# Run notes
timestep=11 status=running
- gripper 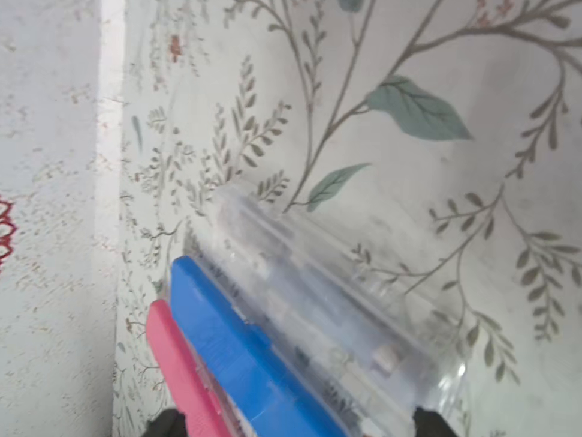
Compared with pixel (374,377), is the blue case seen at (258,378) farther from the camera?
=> Yes
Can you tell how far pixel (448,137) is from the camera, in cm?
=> 12.4 cm
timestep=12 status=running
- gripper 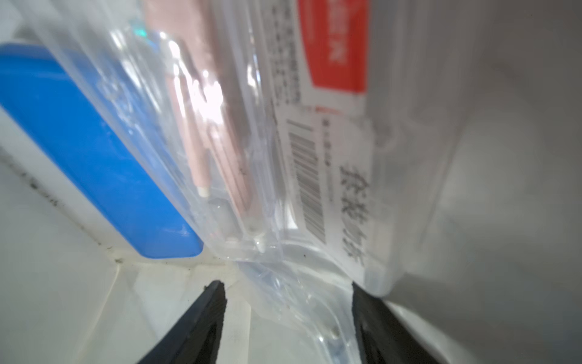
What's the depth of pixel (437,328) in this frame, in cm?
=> 7.2 cm
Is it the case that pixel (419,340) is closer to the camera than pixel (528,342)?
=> No
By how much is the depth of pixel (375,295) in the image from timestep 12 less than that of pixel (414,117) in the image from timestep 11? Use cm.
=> 4.6 cm
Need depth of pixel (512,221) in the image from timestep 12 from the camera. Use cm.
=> 4.6 cm
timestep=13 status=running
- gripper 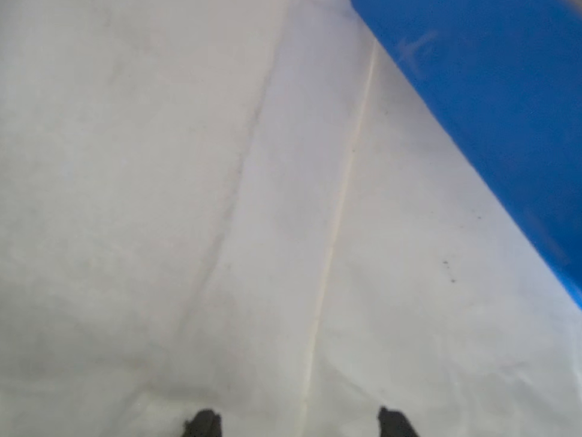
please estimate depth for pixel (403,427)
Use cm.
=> 8.7 cm
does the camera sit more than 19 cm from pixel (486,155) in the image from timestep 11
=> No
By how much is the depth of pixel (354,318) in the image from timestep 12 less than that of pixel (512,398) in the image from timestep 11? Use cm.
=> 3.2 cm
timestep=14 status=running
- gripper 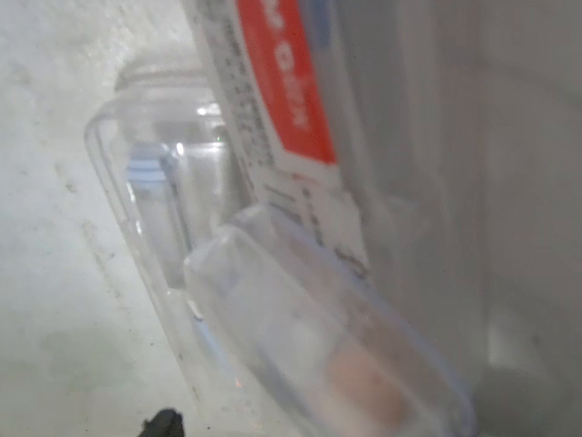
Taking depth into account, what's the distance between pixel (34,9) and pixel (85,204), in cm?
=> 4.7 cm
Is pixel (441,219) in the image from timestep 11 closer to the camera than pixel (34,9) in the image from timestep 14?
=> No
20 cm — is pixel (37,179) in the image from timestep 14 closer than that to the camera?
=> Yes
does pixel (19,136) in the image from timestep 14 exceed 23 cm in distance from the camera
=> No
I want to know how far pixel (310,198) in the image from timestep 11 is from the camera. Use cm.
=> 17.9 cm
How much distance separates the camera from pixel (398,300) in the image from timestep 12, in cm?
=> 8.1 cm
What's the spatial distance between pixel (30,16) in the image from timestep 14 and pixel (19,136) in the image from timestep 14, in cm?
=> 2.8 cm
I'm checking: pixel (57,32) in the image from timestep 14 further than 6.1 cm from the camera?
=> Yes
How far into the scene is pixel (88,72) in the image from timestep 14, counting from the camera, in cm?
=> 9.0 cm
